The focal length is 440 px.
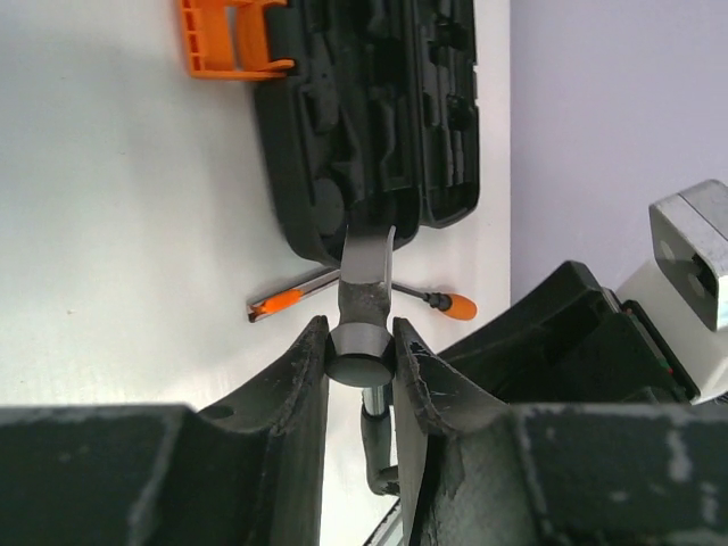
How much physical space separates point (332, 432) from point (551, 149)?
61.1cm

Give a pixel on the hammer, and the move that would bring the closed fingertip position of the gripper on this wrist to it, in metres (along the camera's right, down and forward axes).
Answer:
(366, 265), offset (0.002, -0.021, -0.015)

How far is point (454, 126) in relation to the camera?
0.44 metres

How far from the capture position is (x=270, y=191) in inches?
9.95

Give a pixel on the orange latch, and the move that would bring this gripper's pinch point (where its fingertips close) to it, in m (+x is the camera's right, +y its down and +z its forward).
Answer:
(230,39), offset (-0.066, -0.136, 0.070)

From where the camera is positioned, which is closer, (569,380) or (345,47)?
(569,380)

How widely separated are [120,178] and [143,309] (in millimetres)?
56

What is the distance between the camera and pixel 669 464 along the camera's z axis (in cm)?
3.1

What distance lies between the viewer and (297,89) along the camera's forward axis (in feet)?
0.71

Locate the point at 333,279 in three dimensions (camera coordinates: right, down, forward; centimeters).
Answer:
(-2.3, 0.4, 30.7)

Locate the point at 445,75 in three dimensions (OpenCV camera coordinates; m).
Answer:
(0.071, -0.180, 0.399)

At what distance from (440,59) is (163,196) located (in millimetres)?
305

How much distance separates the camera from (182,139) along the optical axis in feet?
0.67

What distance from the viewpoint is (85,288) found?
170mm

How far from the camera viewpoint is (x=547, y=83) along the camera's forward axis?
70.7 centimetres

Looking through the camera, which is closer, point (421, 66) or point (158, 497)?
point (158, 497)

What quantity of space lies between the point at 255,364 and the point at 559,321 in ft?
0.53

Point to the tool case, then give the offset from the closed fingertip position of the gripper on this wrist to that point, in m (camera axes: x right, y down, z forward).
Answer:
[375, 126], offset (0.008, -0.121, 0.160)

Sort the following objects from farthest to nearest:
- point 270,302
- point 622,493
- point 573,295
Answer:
point 270,302 → point 573,295 → point 622,493

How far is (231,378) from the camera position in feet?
0.77
